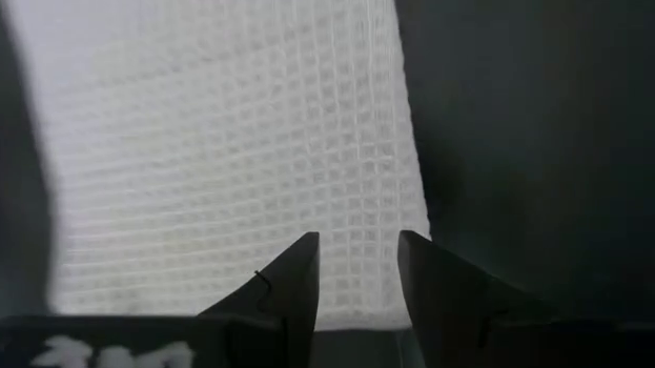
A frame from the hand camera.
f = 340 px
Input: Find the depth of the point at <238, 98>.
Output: 15.6 cm
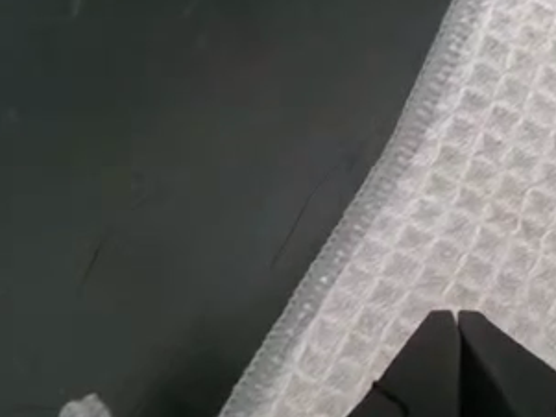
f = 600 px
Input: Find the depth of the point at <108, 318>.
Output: 14.0 cm
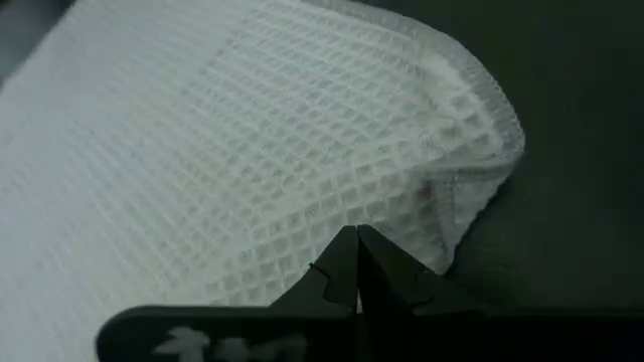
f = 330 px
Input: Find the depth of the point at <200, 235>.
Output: 15.4 cm
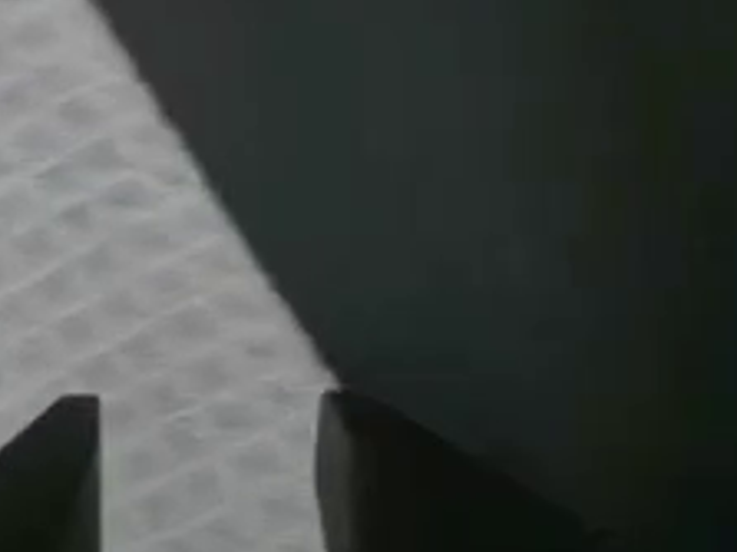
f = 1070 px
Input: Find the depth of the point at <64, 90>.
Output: 16.1 cm
